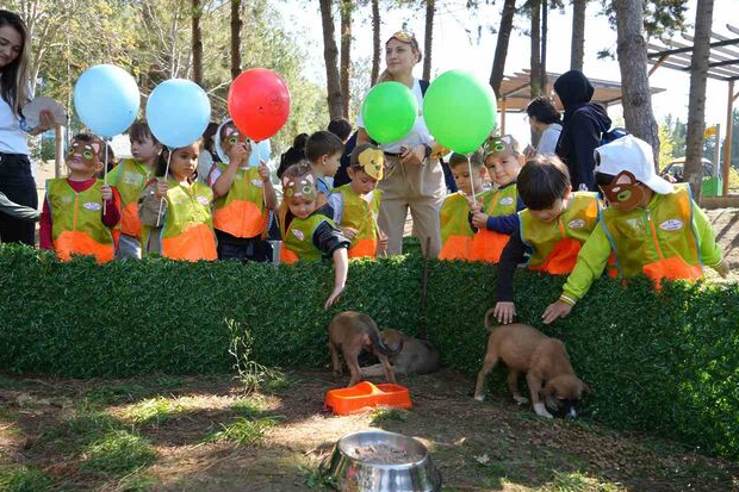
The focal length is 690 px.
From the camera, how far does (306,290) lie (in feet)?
18.2

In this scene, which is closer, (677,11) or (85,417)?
(85,417)

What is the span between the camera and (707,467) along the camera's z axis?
397cm

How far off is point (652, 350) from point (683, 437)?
1.74ft

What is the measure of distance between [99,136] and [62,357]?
2033mm

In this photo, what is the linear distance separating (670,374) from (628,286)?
593 mm

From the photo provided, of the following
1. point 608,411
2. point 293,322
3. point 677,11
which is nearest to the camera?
point 608,411

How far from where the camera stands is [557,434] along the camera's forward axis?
4287mm

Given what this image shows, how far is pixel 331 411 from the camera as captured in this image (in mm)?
4511

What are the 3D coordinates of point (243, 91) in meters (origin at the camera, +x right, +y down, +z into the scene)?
(-1.04, -1.28, 5.69)

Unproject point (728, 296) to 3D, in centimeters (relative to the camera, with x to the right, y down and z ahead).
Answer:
(202, 28, 402)

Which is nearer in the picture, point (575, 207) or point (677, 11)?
point (575, 207)

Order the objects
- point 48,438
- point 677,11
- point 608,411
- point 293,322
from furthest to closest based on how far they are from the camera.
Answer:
point 677,11 → point 293,322 → point 608,411 → point 48,438

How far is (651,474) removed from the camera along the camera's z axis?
389 cm

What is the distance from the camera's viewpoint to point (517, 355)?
4.76m

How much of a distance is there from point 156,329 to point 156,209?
3.47 feet

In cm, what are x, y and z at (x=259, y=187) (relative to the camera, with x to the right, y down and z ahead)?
(-99, -52, 615)

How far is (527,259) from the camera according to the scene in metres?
5.34

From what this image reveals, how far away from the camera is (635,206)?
4.45 m

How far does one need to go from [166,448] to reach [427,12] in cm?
1315

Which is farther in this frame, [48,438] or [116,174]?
[116,174]

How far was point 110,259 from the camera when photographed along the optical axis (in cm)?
564

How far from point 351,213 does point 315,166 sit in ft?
1.71
